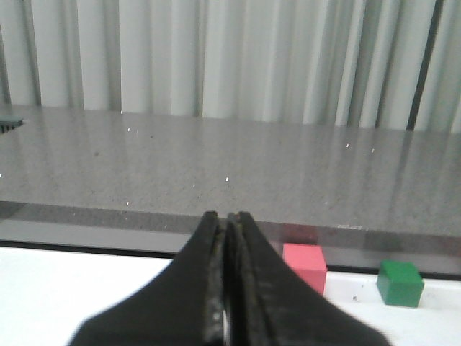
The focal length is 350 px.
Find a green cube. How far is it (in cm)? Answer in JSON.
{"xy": [399, 282], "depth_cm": 53.1}
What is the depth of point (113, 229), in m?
0.622
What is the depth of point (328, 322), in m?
0.062
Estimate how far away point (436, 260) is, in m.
0.594
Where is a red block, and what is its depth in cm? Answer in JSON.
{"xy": [305, 259], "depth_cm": 55.2}
